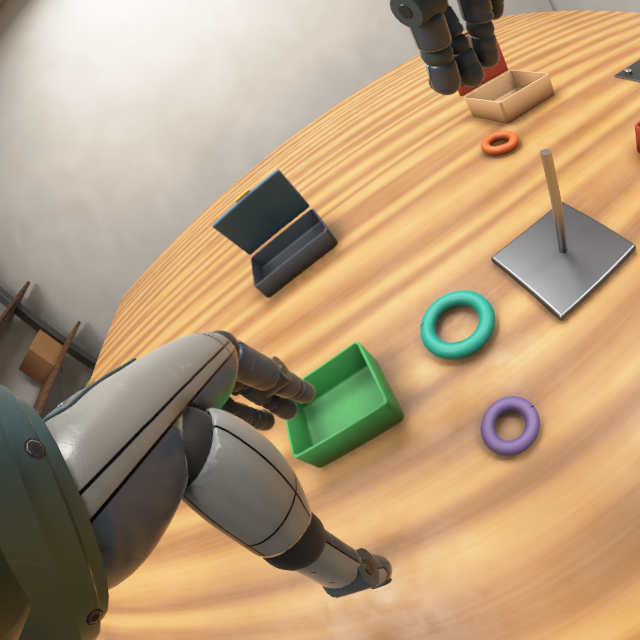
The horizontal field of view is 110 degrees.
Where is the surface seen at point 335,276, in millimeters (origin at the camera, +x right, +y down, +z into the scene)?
(22, -62, 470)

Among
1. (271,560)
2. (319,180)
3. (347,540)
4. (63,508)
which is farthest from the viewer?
(319,180)

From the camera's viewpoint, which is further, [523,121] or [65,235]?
[65,235]

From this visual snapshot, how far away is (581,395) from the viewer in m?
0.192

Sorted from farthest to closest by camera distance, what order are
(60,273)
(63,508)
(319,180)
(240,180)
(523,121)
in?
(60,273)
(240,180)
(319,180)
(523,121)
(63,508)

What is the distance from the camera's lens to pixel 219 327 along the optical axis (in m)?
0.598

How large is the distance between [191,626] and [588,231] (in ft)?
1.989

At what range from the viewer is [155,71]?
129.9 cm

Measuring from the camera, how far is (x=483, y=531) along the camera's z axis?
183 millimetres

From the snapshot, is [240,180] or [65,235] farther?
[65,235]

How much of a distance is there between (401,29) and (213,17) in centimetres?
109.3

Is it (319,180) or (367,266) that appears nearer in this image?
(367,266)

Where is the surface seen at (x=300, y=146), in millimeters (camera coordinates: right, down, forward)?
(-70, -623, 1081)

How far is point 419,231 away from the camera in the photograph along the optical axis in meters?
0.417

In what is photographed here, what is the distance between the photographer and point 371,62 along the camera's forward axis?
5.034ft

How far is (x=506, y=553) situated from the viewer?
6.39 inches

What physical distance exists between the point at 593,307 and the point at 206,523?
0.468 meters

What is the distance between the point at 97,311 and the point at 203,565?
235.2cm

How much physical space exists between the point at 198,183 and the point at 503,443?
78.72 inches

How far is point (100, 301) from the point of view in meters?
2.032

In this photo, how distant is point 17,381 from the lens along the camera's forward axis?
160.8cm

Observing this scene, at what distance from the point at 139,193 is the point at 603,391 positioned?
215.9 centimetres

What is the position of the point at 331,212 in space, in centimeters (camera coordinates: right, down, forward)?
(2.2, -20.2, 60.0)
